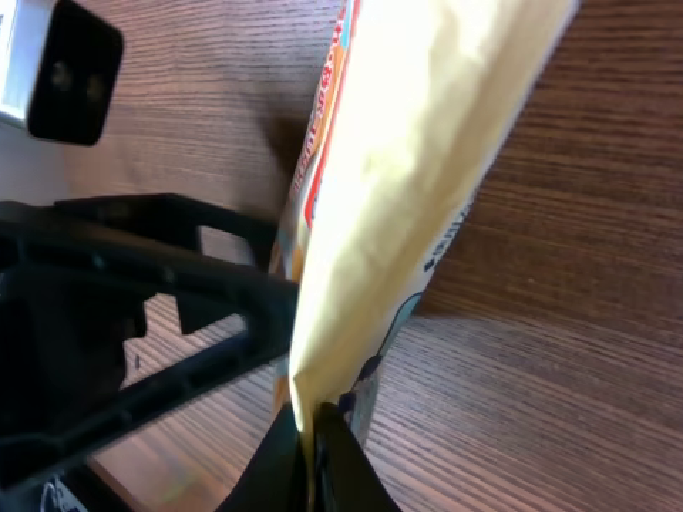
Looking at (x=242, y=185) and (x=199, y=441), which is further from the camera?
(x=199, y=441)

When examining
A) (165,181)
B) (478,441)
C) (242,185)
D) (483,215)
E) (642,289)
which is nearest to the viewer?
(642,289)

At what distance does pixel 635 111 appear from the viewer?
134 mm

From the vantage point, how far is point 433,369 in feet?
0.62

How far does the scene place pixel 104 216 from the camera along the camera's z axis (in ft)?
0.52

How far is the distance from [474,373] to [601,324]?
4.8 cm

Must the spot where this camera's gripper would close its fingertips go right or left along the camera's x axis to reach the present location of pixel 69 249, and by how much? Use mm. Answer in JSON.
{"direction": "left", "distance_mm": 53}

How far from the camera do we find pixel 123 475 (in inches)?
15.55

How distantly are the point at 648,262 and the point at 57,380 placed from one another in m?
0.16

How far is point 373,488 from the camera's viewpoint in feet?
0.20

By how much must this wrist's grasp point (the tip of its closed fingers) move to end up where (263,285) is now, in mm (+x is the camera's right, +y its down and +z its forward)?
(-11, -28, 12)

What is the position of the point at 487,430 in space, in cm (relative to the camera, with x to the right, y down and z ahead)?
(5.6, 6.7, 18.1)

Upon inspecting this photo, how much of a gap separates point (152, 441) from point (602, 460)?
1.010ft

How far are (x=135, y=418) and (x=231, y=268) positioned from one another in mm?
42

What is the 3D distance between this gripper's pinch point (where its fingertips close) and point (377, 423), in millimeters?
126

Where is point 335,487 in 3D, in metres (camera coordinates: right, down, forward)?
(-0.001, 0.031, 0.061)

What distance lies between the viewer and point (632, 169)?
137 millimetres

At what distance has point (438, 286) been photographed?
0.18 m

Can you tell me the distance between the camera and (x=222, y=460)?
0.967ft

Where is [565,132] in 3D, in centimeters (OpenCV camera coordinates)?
(6.8, -3.8, 14.5)

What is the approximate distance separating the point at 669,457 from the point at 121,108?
31.0 centimetres

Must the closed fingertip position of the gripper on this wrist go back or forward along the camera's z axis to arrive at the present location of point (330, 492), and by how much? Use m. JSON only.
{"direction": "back", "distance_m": 0.033}

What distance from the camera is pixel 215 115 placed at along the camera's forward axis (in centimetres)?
23.0

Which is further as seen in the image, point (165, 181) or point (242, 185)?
point (165, 181)

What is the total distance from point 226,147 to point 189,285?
5.60 inches

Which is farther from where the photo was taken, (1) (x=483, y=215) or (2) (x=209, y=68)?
(2) (x=209, y=68)

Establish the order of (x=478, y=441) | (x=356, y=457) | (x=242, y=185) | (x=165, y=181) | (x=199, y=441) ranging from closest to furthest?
(x=356, y=457), (x=478, y=441), (x=242, y=185), (x=165, y=181), (x=199, y=441)
